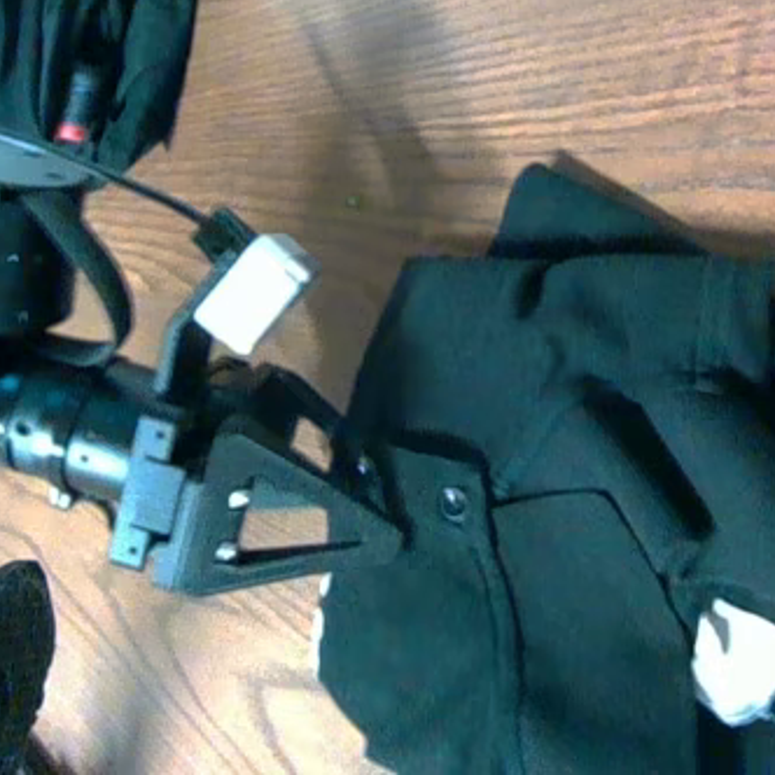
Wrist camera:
### How far ahead along the tool axis is the garment at (x=612, y=421) from the TCP, in m? Reply in plain English.
0.140 meters more.

### How much left-right adjustment before the fingers are lined up with the garment at (x=612, y=421), in m? Reply in plain English.
Roughly 0.058 meters right for the garment at (x=612, y=421).

